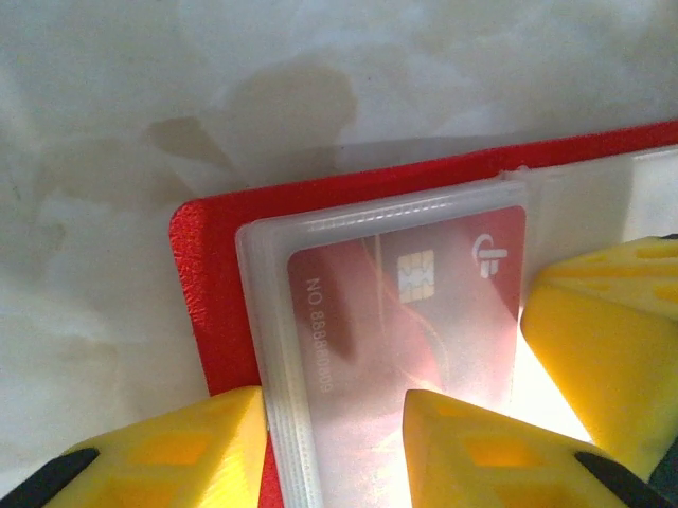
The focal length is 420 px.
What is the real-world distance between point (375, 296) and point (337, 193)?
24mm

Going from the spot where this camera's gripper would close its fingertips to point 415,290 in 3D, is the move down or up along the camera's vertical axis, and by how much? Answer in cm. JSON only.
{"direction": "up", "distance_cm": 2.7}

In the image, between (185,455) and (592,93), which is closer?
(185,455)

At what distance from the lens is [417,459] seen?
0.080 metres

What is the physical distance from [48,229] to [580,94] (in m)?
0.121

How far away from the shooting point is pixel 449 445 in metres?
0.066

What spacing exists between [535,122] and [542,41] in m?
0.018

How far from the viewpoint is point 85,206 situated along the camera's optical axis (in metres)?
0.075

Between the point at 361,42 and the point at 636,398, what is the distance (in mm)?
83

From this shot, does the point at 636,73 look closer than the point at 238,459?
No

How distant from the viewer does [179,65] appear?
7.2 cm

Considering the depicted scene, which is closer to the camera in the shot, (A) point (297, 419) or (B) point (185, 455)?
(B) point (185, 455)

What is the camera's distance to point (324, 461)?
10.3 centimetres

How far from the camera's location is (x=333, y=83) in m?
0.082

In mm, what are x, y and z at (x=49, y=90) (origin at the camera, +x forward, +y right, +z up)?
(67, -46, 27)

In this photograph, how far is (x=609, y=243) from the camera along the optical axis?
0.378 feet

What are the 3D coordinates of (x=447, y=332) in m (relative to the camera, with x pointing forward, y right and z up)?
(0.102, 0.028, -0.018)

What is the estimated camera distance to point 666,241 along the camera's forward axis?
10.5cm

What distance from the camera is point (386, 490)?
0.372 feet

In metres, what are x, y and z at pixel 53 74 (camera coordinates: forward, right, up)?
(0.067, -0.045, 0.030)

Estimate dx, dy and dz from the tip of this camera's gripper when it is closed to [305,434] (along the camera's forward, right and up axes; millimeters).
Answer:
(4, -7, -8)

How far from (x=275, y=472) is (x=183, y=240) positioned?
63 mm

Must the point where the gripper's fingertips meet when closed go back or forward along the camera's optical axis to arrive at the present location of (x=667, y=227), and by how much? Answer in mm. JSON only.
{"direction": "forward", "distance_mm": 29}

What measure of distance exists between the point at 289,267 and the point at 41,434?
0.207ft

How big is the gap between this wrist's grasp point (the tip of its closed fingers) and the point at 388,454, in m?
0.027
